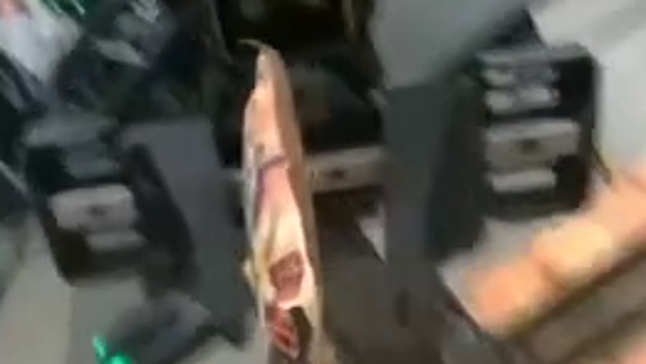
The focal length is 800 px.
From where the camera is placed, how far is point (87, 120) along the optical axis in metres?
0.255

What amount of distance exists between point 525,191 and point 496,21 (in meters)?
0.651

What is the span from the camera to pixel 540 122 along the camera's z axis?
0.271 metres

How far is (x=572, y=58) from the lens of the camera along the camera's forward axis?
0.256 meters

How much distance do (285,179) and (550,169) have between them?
174 mm

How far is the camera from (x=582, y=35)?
2.950m

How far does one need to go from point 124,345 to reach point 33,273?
350.2 centimetres

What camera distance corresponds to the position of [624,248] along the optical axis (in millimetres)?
712

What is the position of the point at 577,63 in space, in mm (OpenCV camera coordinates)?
(76, -35, 258)

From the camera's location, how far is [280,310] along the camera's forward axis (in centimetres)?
11.2

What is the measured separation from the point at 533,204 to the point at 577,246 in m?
0.504

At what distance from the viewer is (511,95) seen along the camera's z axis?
0.267 meters

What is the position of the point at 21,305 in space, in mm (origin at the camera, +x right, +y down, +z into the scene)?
(-1528, 622, 3873)

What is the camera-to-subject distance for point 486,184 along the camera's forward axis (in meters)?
0.269

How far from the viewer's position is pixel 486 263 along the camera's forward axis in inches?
32.14

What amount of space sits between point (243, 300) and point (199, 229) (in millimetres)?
35

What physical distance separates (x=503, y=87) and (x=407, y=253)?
3.27 inches

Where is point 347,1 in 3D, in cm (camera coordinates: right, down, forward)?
(0.7, -5.6, 26.1)
